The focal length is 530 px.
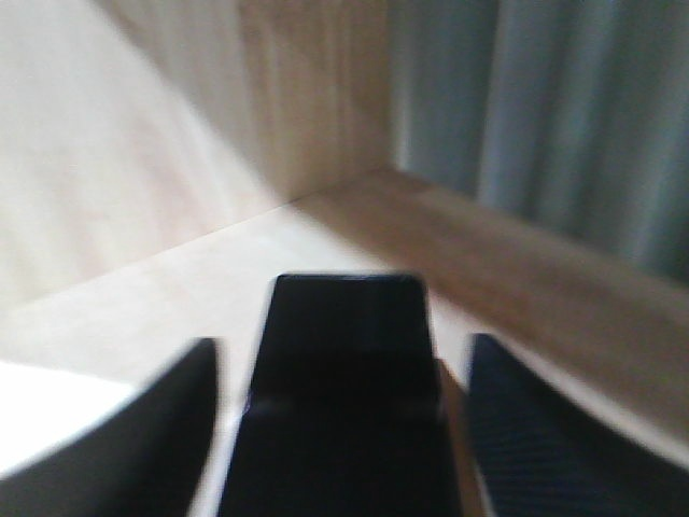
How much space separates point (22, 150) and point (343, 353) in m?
0.190

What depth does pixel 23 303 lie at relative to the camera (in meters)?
0.268

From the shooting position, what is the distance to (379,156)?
40.6 cm

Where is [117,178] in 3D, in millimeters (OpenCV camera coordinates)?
(-121, -34, 279)

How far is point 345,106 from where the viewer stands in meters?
0.366

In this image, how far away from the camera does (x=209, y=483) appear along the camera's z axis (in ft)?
0.562

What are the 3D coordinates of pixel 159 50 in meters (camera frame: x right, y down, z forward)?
(-0.097, -0.099, 0.274)

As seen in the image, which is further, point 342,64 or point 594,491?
point 342,64

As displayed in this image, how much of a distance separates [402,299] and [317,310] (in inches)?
1.09

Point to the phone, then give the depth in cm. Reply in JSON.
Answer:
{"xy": [345, 397], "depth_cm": 14.1}

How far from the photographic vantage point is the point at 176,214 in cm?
30.7

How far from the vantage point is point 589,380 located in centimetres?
22.6

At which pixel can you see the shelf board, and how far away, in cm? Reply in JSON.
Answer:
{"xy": [151, 291], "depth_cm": 26.3}

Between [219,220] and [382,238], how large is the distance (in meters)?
0.102

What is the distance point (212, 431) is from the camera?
102 millimetres

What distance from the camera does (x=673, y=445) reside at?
19.8 cm

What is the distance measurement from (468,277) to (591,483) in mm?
234

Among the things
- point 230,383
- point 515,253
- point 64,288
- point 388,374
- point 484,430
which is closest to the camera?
point 484,430

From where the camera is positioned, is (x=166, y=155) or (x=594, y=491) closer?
(x=594, y=491)
